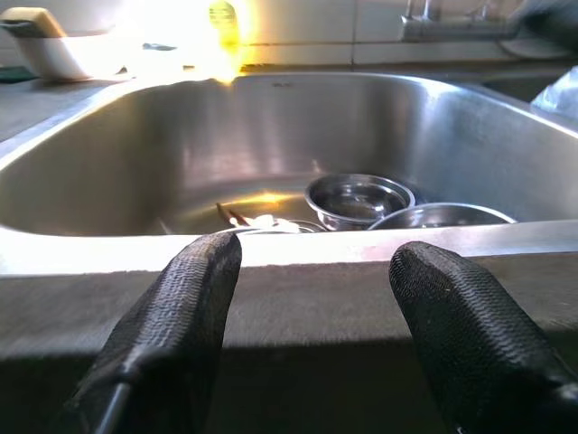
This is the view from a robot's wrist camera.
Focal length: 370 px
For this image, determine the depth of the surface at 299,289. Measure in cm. 13.3 centimetres.
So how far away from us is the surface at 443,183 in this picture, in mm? Its depth is about 511 millimetres.
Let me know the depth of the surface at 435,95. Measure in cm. 50.4 centimetres.
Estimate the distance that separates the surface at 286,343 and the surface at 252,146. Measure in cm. roughly 52.3 centimetres
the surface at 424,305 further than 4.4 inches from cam no
